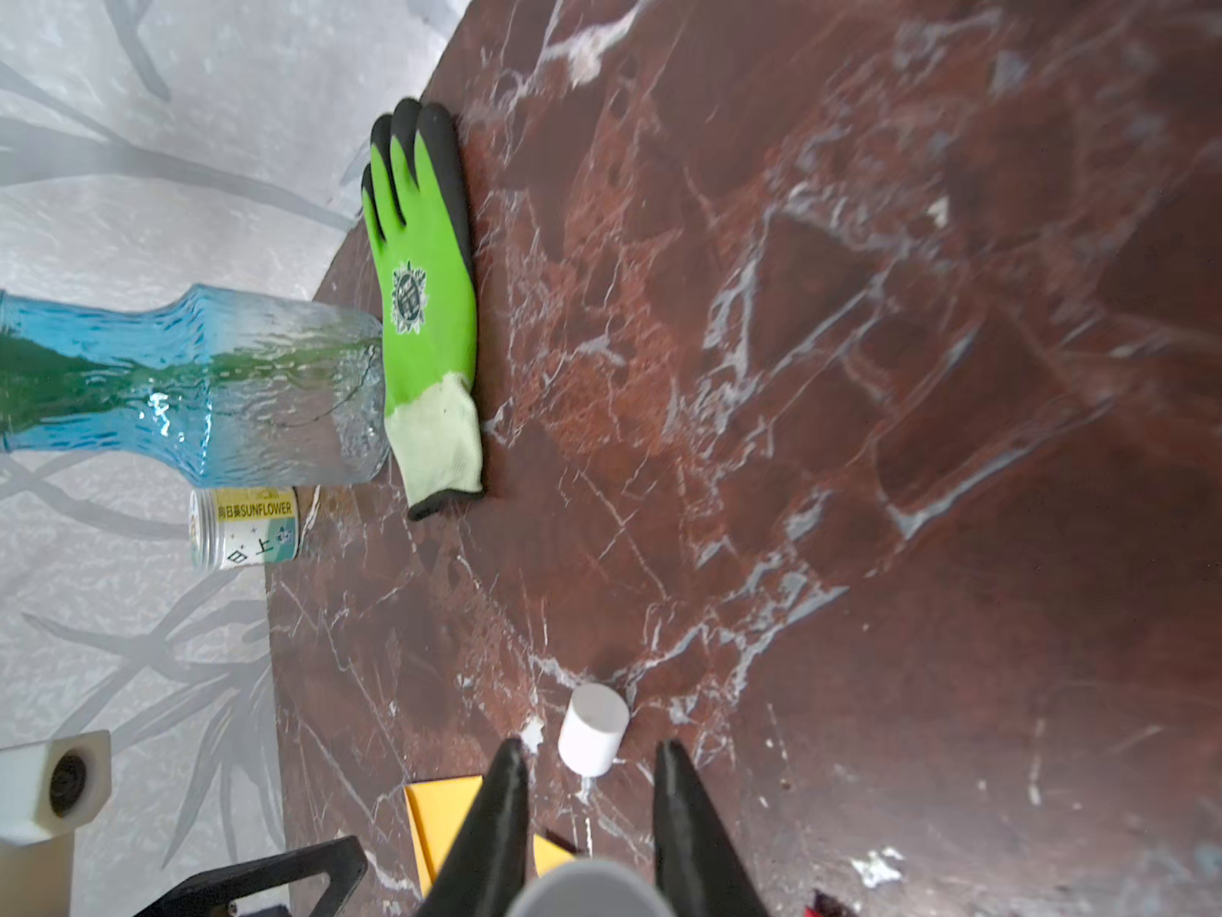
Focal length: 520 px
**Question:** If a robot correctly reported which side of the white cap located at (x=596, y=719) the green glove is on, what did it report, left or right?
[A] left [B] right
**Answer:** A

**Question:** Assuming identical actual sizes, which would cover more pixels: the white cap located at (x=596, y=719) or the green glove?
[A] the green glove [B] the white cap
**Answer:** B

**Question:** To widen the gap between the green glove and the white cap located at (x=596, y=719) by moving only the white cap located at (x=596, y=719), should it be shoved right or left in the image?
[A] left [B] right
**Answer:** B

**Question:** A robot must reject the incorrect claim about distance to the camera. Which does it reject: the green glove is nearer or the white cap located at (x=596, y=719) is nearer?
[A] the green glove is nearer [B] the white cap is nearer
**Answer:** A

